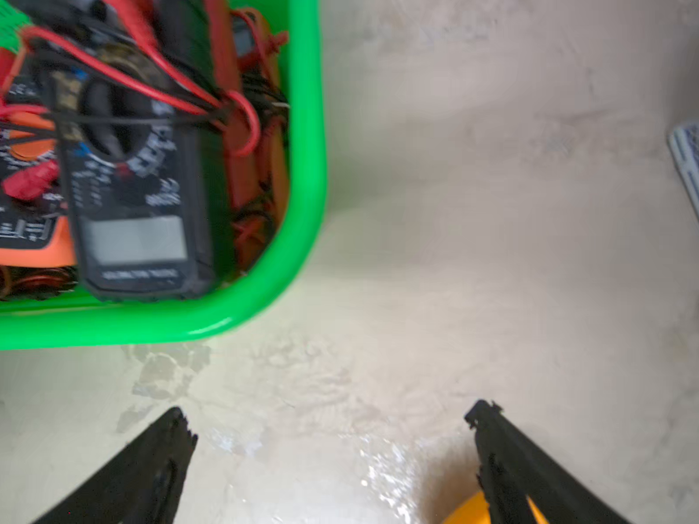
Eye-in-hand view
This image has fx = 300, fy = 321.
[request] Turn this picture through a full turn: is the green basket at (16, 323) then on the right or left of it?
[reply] Left
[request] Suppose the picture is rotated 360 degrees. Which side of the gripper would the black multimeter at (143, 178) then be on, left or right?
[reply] Left
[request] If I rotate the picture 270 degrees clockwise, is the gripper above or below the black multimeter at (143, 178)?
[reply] Above
